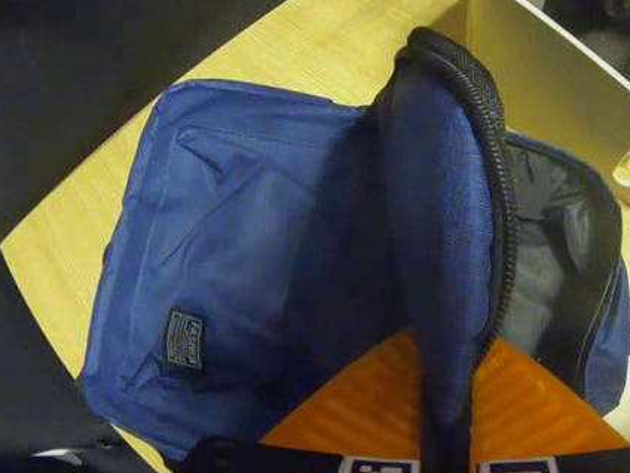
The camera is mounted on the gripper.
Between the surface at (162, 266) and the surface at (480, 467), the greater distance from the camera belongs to the surface at (162, 266).
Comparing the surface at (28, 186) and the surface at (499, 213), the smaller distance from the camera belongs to the surface at (499, 213).
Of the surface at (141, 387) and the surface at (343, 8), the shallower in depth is the surface at (141, 387).
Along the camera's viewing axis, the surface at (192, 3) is 38 cm out.
